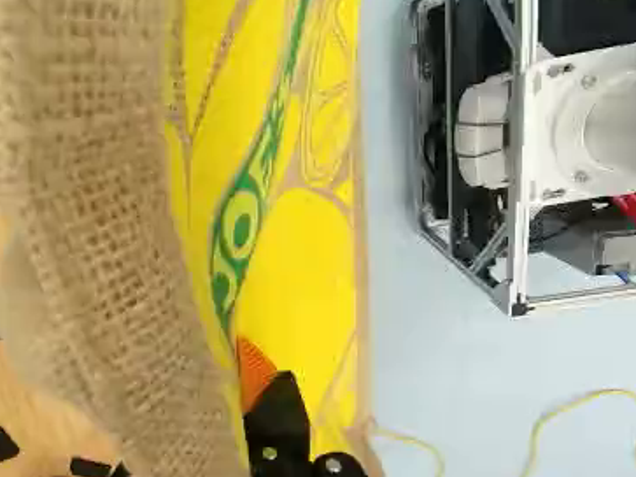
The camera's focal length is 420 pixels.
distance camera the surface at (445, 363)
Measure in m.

Approximately 1.363 metres

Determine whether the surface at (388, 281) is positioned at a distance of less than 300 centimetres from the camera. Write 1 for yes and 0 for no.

1

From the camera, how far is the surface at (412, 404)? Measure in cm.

Approximately 139.3 centimetres

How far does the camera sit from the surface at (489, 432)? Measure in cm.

Approximately 145.0 centimetres

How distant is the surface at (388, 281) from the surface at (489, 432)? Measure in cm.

Approximately 66.1 centimetres

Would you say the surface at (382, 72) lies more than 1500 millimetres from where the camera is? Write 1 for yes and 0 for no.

0

